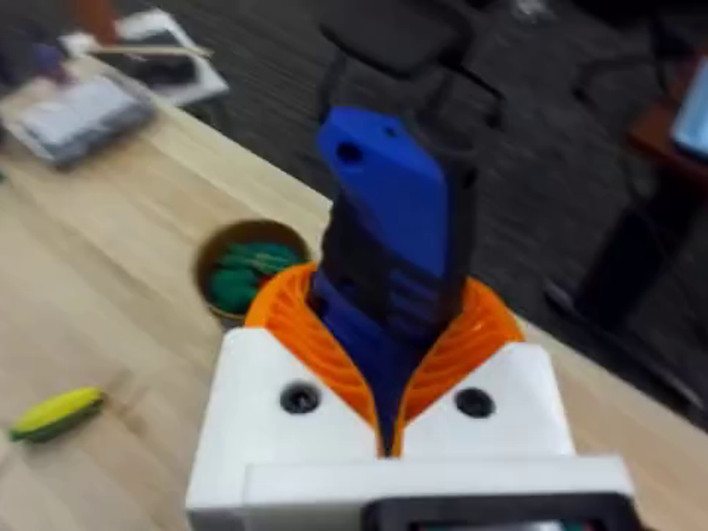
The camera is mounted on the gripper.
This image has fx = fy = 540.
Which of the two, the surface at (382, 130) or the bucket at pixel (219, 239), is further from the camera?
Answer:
The bucket at pixel (219, 239).
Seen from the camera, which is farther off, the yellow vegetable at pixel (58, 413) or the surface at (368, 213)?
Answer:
The yellow vegetable at pixel (58, 413).
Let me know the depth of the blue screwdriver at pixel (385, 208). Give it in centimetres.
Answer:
15.5 cm.
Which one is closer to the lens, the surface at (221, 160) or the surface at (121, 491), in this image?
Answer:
The surface at (121, 491).
